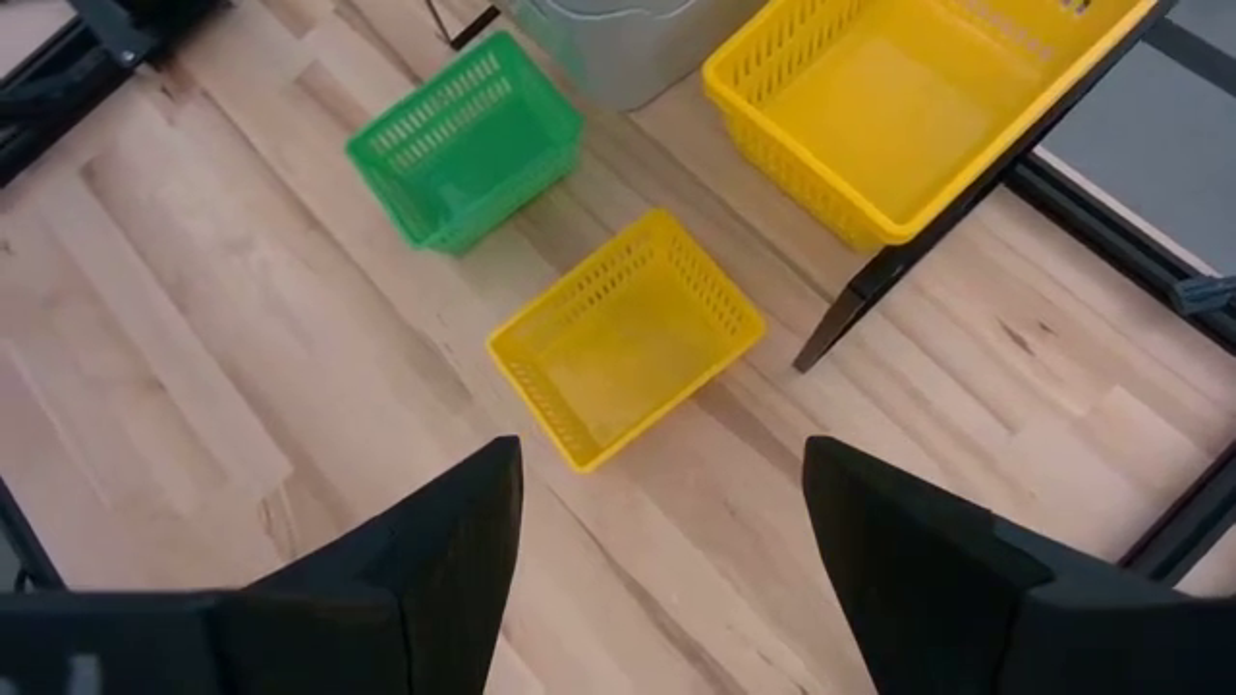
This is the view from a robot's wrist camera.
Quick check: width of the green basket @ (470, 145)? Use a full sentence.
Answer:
The estimated width of the green basket @ (470, 145) is 6.1 inches.
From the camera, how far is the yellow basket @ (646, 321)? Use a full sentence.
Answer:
The yellow basket @ (646, 321) sits 18.3 inches from the camera.
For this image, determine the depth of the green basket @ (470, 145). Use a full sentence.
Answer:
The depth of the green basket @ (470, 145) is 20.4 inches.
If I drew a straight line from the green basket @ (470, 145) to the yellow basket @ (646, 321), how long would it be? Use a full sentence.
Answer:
The vector from the green basket @ (470, 145) to the yellow basket @ (646, 321) has a length of 8.4 inches.
